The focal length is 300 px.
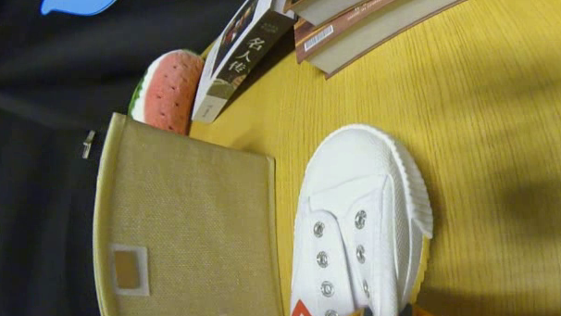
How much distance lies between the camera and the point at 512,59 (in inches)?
6.33

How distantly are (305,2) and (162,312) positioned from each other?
31.7 cm

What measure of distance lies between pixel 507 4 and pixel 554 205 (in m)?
0.199

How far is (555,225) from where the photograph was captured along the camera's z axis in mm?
111

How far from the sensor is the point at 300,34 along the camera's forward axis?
305 millimetres

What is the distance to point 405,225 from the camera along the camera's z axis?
0.127m

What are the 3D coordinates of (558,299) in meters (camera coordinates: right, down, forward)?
(0.144, 0.089, 0.095)

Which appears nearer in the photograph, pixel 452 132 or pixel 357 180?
pixel 357 180

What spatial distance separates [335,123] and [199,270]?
0.192 m

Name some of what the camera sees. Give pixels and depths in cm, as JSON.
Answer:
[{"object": "beige storage box", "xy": [188, 265], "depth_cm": 23.1}]

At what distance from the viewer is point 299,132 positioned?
12.69 inches

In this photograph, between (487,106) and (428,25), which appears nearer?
(487,106)

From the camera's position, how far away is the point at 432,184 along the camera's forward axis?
0.186 m

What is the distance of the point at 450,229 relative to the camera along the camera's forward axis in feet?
0.545

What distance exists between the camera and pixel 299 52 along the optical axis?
0.293 m

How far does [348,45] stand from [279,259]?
0.816ft

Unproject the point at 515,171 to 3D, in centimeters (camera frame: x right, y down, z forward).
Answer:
(13.7, 0.6, 14.1)

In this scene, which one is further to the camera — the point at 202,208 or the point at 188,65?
the point at 188,65
